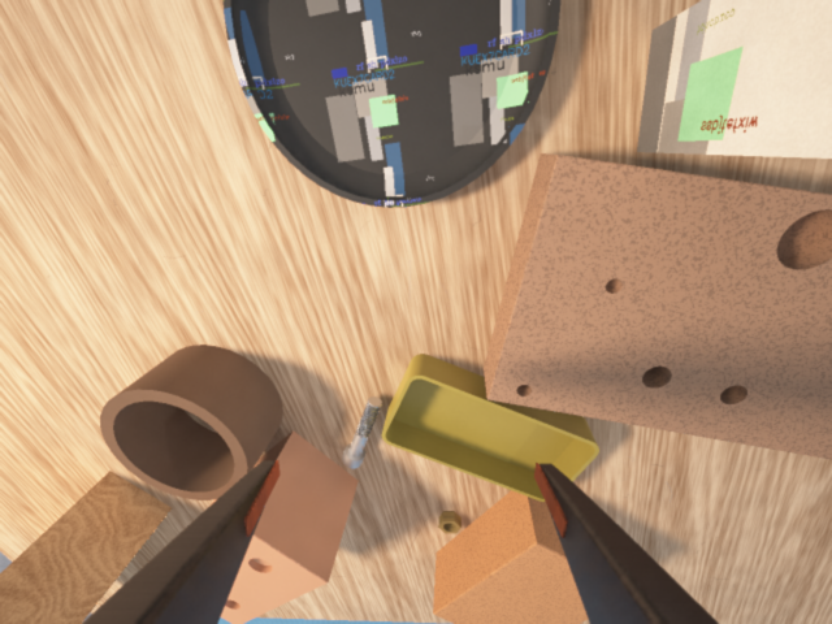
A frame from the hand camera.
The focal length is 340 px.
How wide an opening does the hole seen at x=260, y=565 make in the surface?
1.5 centimeters.
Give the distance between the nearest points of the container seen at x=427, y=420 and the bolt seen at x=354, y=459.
0.5 centimeters.
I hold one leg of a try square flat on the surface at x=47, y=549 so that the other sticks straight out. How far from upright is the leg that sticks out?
90 degrees.
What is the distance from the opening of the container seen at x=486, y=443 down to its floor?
2.1 centimeters.
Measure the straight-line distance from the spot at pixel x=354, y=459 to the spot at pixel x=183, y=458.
12.1 centimeters.
